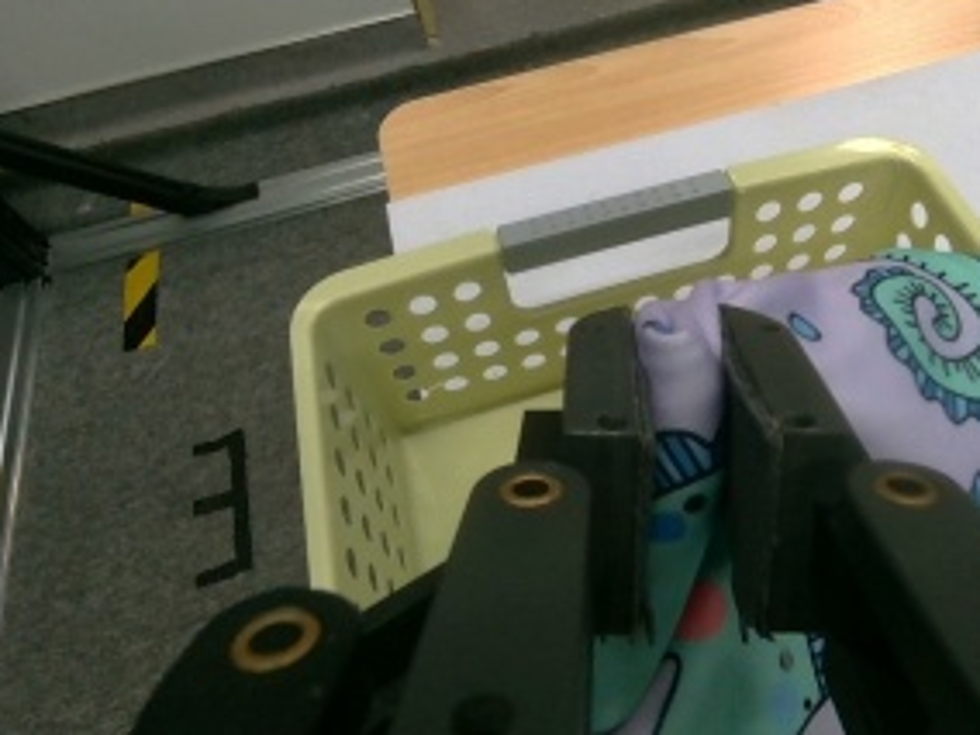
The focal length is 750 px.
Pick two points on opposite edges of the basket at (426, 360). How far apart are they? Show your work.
True size ≈ 20.8 cm
Edge pixels: (300, 468), (885, 142)
Size in the image = sqrt((885 - 300)^2 + (468 - 142)^2) = 670 px
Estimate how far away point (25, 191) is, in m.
1.216
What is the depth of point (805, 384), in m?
0.087
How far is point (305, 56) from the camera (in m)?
1.318
